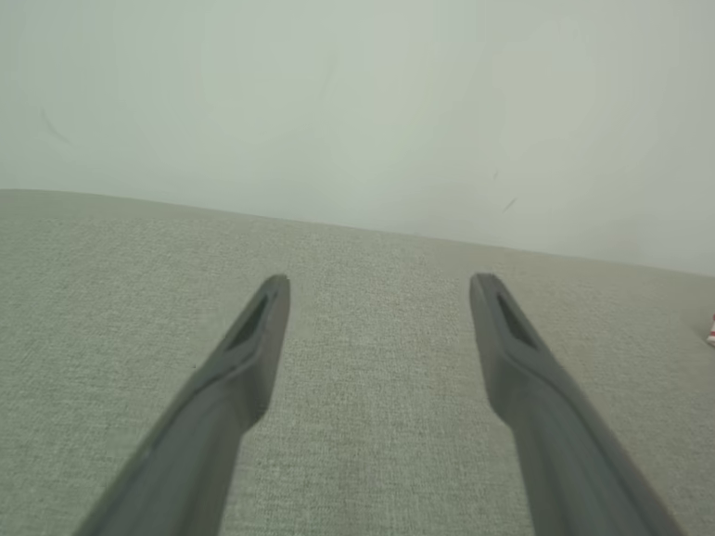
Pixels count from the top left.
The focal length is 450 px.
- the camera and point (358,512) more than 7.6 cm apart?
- yes
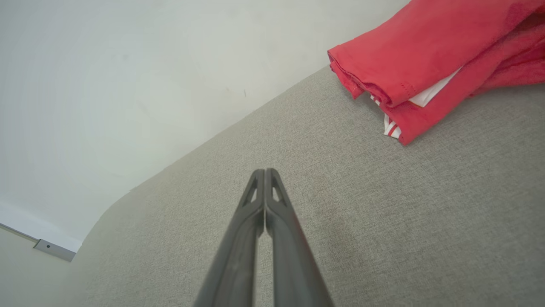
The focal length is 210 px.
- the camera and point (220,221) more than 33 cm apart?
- no
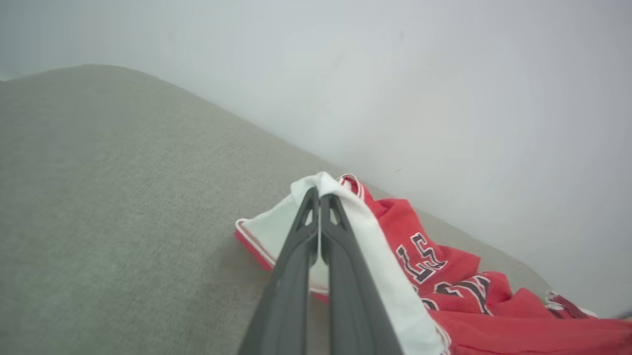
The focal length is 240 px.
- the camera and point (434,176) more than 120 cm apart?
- no
